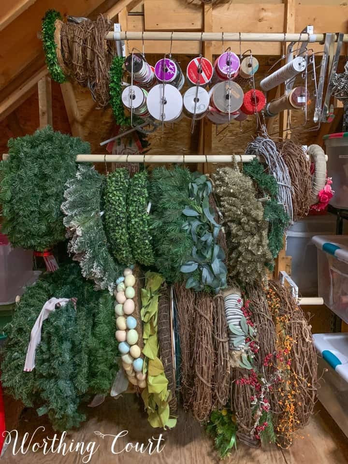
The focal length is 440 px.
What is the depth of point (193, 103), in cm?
159.9
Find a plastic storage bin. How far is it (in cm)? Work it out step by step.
Location: (307, 250)
Edge pixels: (300, 295), (313, 215)
Size in the image = sqrt((313 - 300)^2 + (295 - 215)^2) = 81 px
Real size: about 38.0 cm
Depth = focal length * real size / size in the image = 440 * 38.0 / 81 = 206.4 cm
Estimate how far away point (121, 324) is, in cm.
153.6
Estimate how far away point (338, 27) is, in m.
1.874
